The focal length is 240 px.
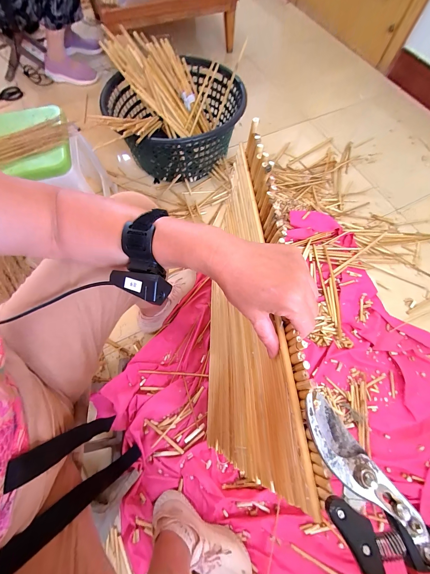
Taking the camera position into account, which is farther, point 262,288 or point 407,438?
point 407,438

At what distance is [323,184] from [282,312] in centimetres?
94.4

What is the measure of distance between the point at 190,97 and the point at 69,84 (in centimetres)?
72.6

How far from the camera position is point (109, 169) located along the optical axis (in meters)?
0.967

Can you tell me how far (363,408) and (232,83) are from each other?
3.777ft

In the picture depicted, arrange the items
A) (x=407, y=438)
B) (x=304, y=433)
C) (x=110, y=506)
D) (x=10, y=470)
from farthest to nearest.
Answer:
(x=407, y=438)
(x=110, y=506)
(x=10, y=470)
(x=304, y=433)

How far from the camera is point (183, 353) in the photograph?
0.696m

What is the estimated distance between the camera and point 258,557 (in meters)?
0.530

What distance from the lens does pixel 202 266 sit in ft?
0.773

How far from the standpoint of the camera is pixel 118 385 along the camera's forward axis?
2.090ft

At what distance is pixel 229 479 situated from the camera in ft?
1.911

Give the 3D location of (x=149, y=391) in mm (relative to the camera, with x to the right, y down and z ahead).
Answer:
(-178, 283, 647)

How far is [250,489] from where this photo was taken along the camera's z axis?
1.850ft

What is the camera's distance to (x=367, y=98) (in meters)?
1.140

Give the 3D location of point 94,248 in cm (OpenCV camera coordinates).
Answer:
(-14.1, -4.5, 27.8)

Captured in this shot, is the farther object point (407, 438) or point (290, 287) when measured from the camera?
point (407, 438)

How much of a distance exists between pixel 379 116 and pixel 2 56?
189.8 cm

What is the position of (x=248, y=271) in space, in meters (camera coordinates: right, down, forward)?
(0.030, -0.014, 0.216)

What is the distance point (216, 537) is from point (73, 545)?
353 millimetres

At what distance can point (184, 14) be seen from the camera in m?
1.089

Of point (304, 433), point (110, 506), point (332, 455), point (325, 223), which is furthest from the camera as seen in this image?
point (325, 223)

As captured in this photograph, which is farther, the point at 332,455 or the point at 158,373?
the point at 158,373

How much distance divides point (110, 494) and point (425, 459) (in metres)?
0.757
